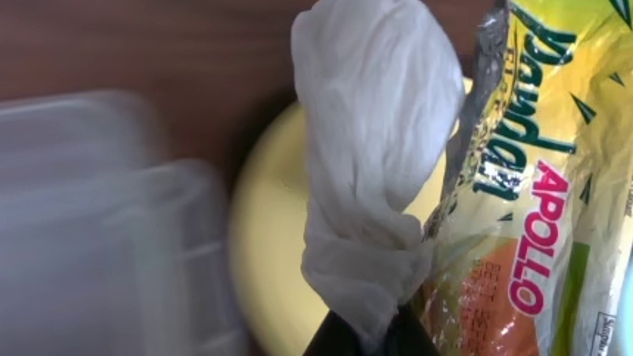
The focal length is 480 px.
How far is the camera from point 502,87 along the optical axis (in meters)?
0.11

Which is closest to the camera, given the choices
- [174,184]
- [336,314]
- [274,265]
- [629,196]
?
[336,314]

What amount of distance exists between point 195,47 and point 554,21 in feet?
0.77

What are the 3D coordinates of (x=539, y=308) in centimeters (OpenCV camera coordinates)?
(5.0, 2.9, 10.4)

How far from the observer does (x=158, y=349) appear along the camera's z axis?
0.803 ft

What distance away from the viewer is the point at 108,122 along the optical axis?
0.925 feet

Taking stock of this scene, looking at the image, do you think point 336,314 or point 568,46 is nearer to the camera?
point 336,314

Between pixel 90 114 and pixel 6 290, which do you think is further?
pixel 90 114

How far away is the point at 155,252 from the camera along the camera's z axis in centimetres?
25.7

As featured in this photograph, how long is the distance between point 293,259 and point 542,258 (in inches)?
6.27

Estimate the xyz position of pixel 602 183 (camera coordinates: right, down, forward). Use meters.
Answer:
(0.070, 0.001, 0.110)

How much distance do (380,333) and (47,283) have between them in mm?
228

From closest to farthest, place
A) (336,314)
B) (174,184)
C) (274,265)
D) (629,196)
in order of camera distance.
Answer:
(336,314) → (629,196) → (274,265) → (174,184)

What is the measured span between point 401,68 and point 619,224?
6.4cm

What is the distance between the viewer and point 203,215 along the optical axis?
264 mm

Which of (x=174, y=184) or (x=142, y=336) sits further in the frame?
(x=174, y=184)

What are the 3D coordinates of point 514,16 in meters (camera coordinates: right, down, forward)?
(0.050, -0.040, 0.113)

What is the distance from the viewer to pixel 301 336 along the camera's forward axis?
0.23 meters

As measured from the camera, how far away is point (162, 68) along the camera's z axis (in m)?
0.29

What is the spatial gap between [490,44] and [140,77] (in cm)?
23.1

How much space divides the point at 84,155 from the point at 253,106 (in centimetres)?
9.5

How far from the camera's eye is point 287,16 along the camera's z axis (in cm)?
30.7

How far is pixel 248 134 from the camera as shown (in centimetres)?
28.3
